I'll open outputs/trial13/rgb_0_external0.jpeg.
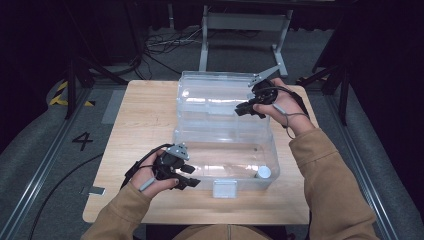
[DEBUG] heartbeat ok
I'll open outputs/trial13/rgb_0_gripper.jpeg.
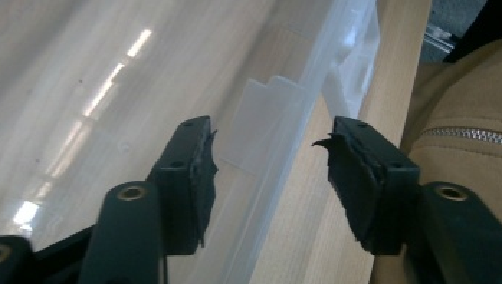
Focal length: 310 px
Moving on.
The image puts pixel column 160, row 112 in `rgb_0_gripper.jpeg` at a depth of 198 millimetres.
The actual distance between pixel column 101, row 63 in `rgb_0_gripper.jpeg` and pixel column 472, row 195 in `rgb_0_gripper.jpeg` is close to 206 millimetres.
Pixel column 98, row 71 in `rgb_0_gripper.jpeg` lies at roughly 198 millimetres from the camera.
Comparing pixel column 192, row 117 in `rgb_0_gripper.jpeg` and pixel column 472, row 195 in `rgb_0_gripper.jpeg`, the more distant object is pixel column 192, row 117 in `rgb_0_gripper.jpeg`.
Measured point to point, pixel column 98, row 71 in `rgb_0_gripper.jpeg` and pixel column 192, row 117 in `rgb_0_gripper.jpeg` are 66 millimetres apart.
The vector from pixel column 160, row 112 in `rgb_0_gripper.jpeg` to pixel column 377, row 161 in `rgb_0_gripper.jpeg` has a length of 149 millimetres.
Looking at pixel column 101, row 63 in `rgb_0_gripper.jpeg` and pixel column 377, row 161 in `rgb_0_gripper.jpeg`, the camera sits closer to pixel column 377, row 161 in `rgb_0_gripper.jpeg`.
